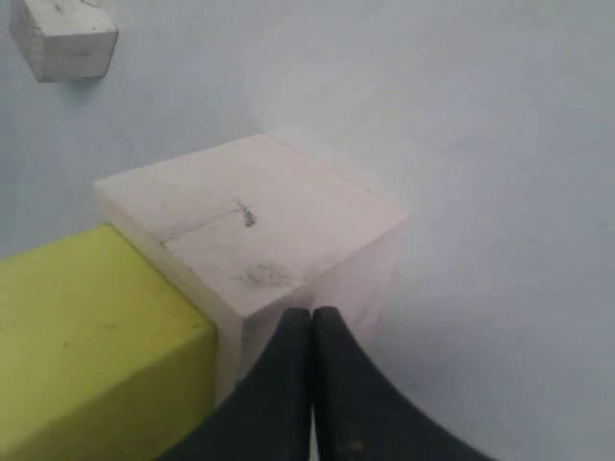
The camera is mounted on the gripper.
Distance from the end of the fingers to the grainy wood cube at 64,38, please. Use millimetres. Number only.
223
